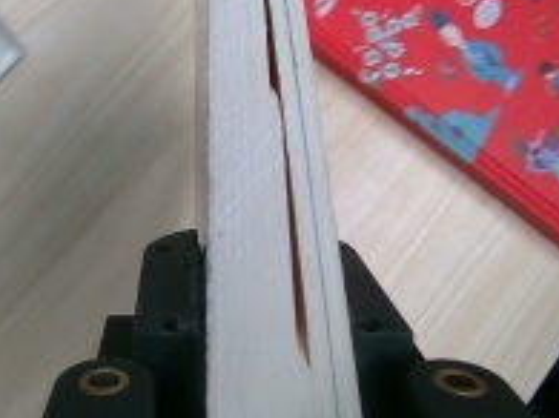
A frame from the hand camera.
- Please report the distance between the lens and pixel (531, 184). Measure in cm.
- Roughly 28.9 cm.
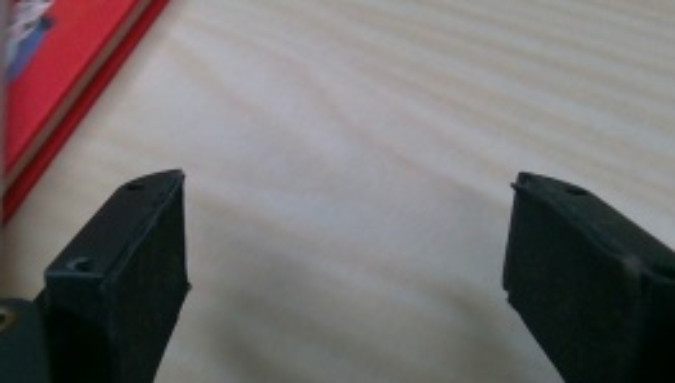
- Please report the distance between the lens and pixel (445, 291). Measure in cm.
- Roughly 12.0 cm.
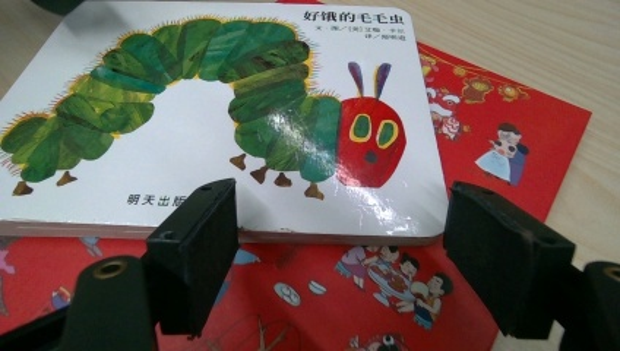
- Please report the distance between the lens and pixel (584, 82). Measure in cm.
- Roughly 16.6 cm.
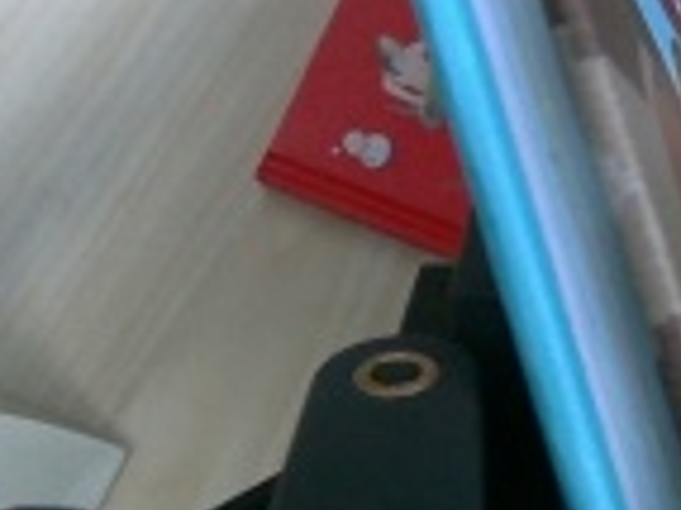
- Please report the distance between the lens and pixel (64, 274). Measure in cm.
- Roughly 30.8 cm.
